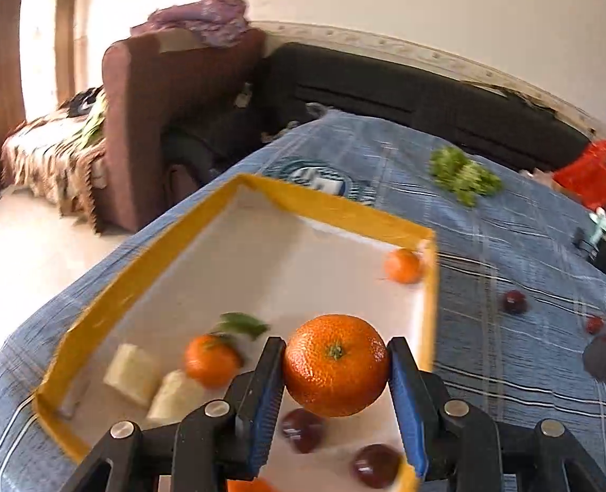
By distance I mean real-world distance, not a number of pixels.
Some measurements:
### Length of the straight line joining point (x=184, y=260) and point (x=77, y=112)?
2234 millimeters

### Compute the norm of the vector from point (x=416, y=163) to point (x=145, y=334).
508 millimeters

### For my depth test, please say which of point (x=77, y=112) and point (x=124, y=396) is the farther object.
Point (x=77, y=112)

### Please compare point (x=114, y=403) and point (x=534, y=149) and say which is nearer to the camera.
Point (x=114, y=403)

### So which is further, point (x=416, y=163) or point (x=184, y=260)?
Point (x=416, y=163)

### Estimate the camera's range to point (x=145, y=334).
223 millimeters

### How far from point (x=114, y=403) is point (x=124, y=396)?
9 millimeters

